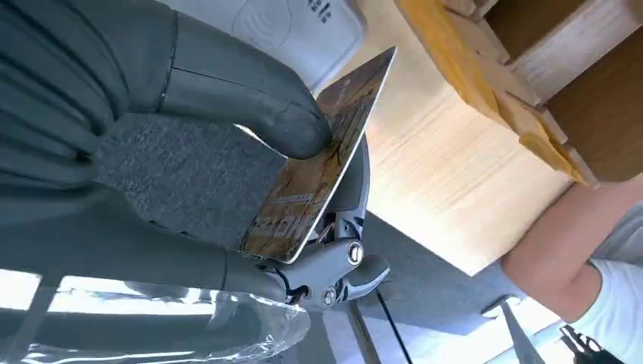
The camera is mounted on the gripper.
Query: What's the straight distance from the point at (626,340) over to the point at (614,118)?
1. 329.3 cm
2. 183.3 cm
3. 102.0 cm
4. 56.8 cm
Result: 4
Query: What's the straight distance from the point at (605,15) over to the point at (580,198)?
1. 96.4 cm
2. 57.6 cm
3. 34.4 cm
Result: 3
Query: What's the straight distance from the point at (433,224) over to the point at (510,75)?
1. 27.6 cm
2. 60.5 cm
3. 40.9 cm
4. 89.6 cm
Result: 1
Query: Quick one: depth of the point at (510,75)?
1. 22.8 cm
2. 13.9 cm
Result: 2
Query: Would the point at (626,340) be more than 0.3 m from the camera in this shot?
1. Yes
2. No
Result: 1
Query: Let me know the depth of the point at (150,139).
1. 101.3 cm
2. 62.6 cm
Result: 1
